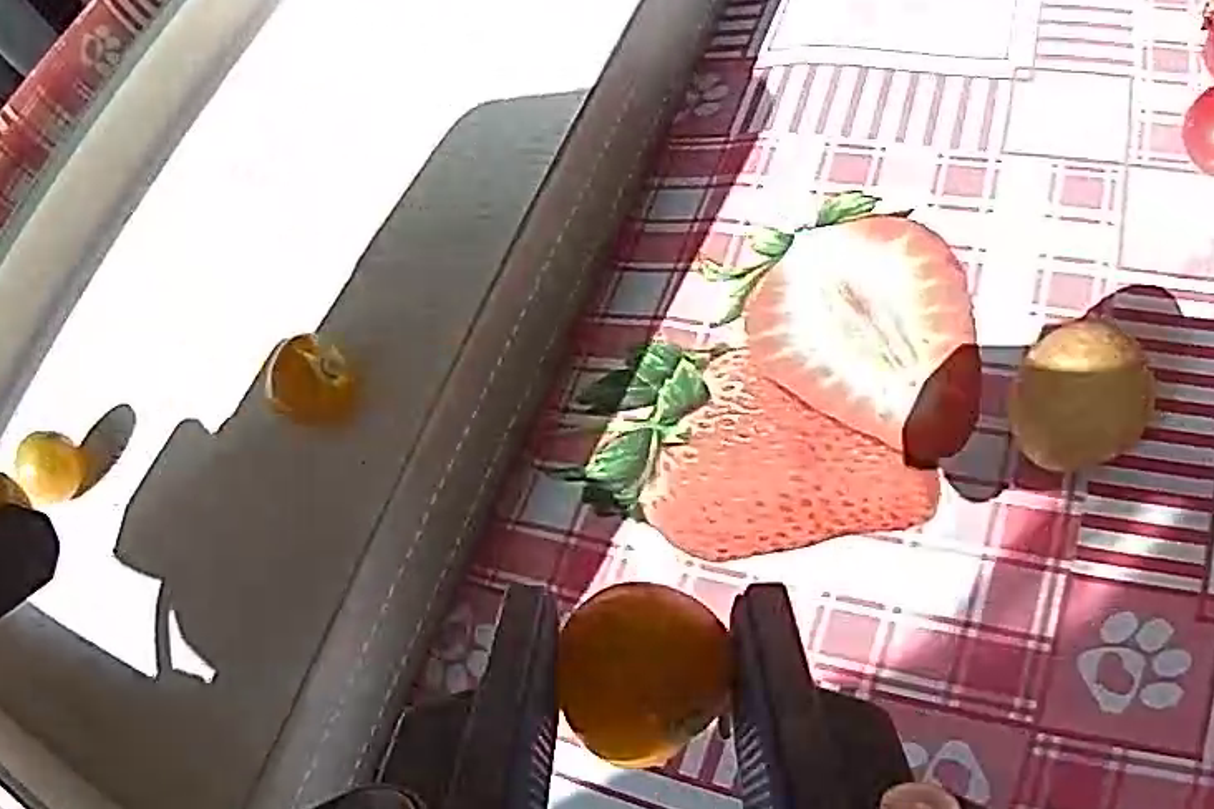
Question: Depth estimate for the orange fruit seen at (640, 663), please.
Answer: 0.115 m.

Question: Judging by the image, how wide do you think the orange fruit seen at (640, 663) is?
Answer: 0.022 m.

